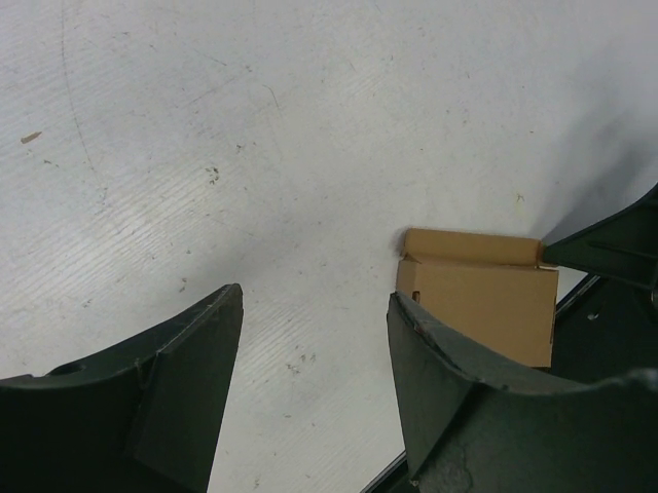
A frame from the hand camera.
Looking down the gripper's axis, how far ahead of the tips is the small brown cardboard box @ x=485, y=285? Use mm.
97
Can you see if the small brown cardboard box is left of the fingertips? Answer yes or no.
No.
